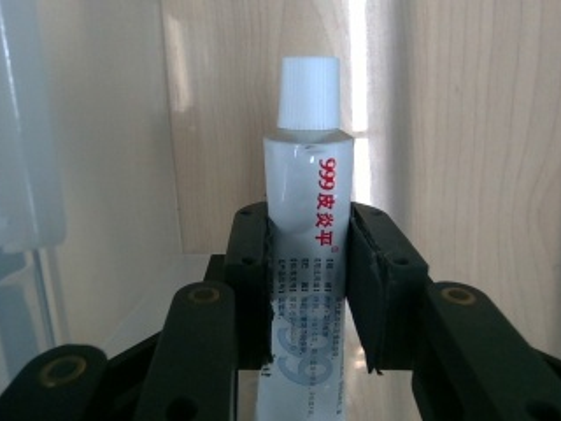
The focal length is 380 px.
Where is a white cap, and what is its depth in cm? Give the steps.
Pixel: (309, 74)
Endpoints: (308, 57), (308, 128)
Apparent span = 128 - 57 = 71 px
Physical span ~ 1.7 cm
Distance from the camera = focal length * physical span / apparent span = 380 * 1.7 / 71 = 9.1 cm
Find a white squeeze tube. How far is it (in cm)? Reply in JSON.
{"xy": [307, 148], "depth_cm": 8.8}
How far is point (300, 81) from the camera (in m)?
0.091
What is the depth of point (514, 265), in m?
0.165
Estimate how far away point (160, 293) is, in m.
0.166
